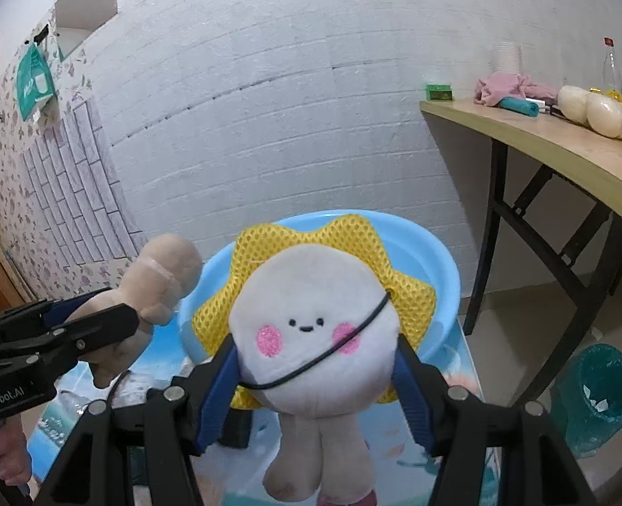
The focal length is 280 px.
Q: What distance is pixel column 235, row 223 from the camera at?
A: ~793 mm
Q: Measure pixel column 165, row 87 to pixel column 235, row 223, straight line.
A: ~449 mm
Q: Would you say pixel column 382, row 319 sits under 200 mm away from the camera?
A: yes
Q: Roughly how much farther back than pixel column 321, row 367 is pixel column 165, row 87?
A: ~480 mm
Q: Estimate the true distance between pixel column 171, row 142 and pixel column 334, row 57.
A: ~480 mm
